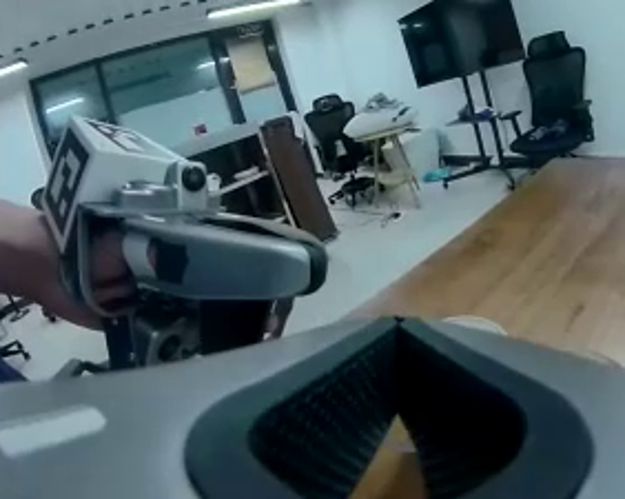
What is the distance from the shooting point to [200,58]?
3813 mm

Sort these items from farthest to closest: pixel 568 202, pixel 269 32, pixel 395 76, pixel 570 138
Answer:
pixel 269 32 > pixel 395 76 > pixel 570 138 > pixel 568 202

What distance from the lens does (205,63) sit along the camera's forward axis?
12.607ft

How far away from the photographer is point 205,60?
3834mm

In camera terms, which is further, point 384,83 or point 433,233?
point 384,83

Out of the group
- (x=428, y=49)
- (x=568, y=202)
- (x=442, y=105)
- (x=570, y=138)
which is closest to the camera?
(x=568, y=202)

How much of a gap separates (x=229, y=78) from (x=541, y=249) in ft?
14.025

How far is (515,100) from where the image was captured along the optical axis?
84.47 inches

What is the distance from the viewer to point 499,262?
0.487 meters

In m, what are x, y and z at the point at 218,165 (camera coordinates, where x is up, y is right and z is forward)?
(0.472, -0.565, 1.960)

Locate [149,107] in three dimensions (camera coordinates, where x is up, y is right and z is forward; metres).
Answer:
(1.608, -2.068, 3.837)

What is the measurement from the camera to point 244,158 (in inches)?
78.93

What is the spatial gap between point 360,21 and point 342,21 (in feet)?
1.428

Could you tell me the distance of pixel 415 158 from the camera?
311.5 centimetres

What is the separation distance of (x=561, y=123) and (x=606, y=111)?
1.090ft

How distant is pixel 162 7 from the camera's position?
10.869 ft

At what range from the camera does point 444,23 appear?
7.078 ft

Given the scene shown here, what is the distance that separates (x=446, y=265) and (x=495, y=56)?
2284 mm

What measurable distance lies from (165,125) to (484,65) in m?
3.672

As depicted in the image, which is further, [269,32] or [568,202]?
[269,32]

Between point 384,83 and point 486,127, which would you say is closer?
point 486,127

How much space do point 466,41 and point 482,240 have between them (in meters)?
2.361

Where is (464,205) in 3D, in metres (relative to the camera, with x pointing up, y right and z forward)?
(0.293, 1.101, 2.279)
